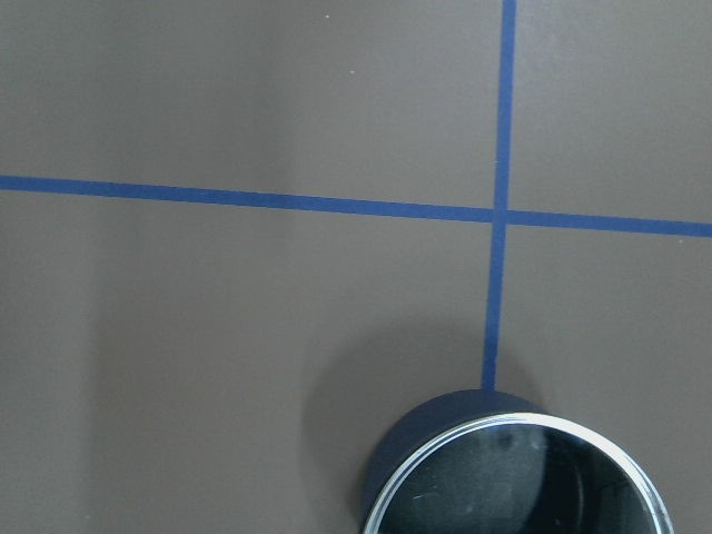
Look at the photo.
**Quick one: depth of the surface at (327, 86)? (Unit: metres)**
0.369 m.

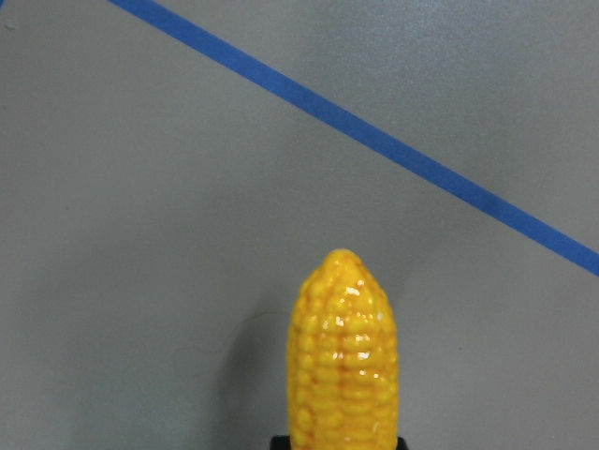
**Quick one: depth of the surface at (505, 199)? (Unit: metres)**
0.217 m.

